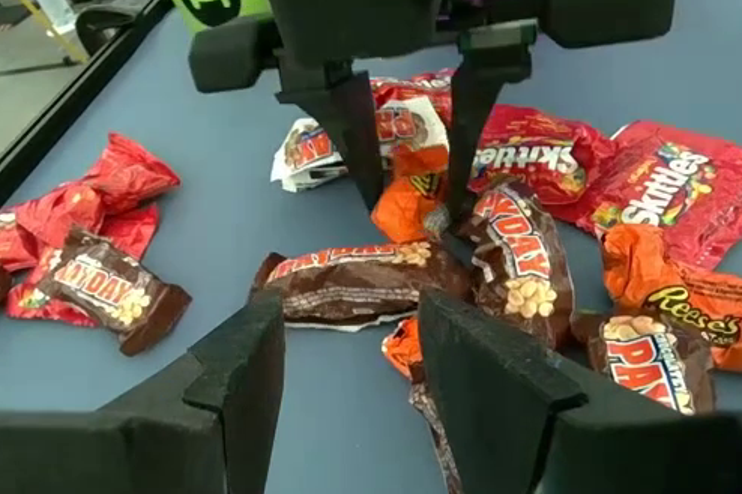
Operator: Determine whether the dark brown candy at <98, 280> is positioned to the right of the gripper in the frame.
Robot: no
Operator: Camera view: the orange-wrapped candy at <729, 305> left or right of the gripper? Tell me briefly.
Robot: Confirmed: right.
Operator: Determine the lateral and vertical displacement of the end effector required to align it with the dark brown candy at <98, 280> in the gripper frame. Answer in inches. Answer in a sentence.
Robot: It's 5 inches left and 2 inches down in the gripper's frame.
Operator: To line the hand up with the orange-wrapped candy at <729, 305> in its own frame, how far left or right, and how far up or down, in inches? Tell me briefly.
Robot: Shift 5 inches right and 1 inch down.
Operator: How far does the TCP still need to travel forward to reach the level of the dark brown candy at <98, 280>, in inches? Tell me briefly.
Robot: Something like 5 inches.
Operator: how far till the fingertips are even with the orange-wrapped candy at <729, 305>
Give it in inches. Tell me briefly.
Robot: That'd be 2 inches.
